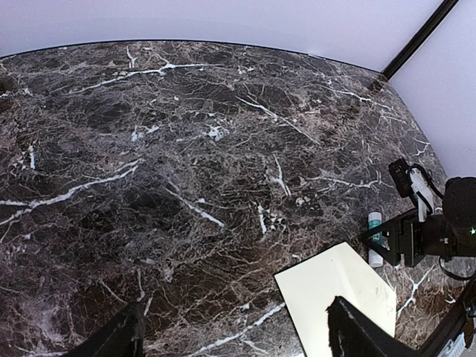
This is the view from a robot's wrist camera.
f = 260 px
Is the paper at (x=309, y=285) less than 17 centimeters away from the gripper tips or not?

no

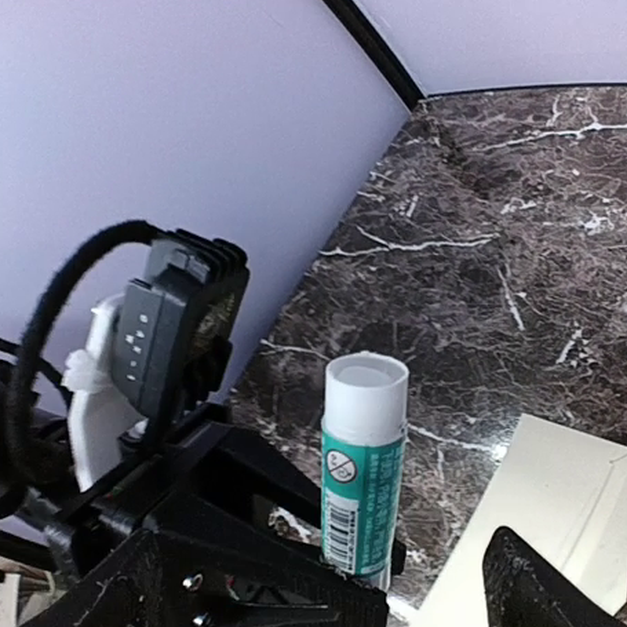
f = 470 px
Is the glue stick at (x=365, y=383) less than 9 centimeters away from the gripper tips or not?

yes

